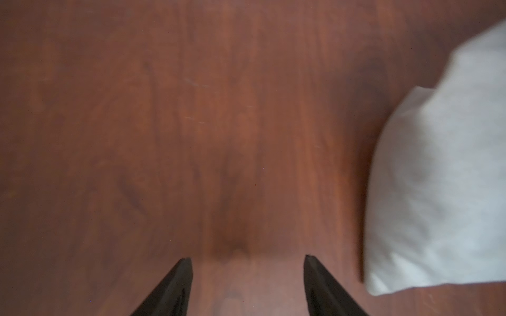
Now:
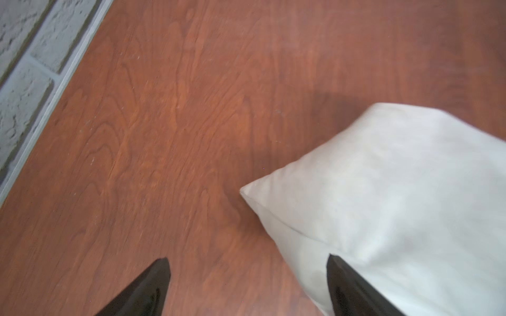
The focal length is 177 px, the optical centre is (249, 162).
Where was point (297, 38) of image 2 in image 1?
out of view
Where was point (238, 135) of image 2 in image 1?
[137, 113]
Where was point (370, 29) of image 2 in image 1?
out of view
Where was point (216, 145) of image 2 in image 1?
[106, 129]
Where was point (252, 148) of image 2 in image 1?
[156, 129]
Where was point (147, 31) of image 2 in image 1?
out of view
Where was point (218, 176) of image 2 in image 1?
[111, 170]
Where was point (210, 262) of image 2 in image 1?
[106, 281]
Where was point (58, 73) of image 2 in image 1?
out of view
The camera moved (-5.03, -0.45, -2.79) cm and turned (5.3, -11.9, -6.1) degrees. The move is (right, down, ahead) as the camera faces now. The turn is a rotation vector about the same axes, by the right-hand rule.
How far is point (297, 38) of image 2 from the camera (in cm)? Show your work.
In image 1: out of view, so can't triangulate
Depth ~ 24.9 cm
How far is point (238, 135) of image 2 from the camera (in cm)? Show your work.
In image 1: (137, 113)
Lens distortion: small
Corrected for the turn = (137, 113) rotated by (-5.3, 11.9, 6.1) degrees = (189, 126)
Shift in x = 189 - 238 = -49 px
Pixels from centre = 189 - 249 = -60 px
Depth = (focal length * move right - pixels from centre * move ahead) / shift = (177 * (-5.03) - (-60) * (-2.79)) / (-49) = (-890.31 - 167.4) / (-49) = -1057.71 / (-49) = 21.6 cm
